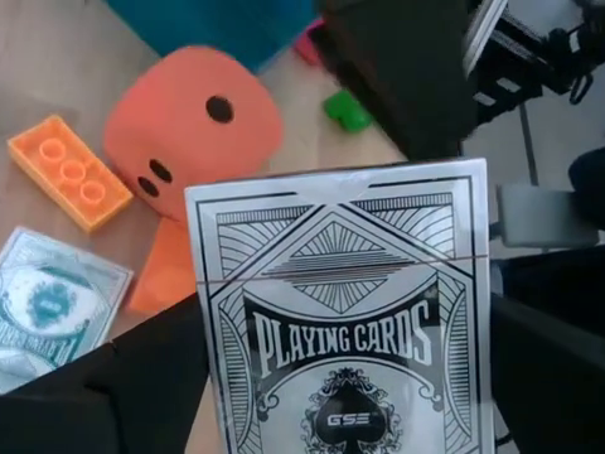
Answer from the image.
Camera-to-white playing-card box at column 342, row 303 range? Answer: ~8.8cm
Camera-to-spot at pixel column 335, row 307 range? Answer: ~8.8cm
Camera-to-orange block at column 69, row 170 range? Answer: ~23.6cm
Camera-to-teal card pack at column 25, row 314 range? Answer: ~20.7cm
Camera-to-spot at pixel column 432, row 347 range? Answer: ~8.8cm
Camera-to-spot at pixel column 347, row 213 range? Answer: ~8.6cm
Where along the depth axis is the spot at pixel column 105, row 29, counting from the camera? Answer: ~29.4cm
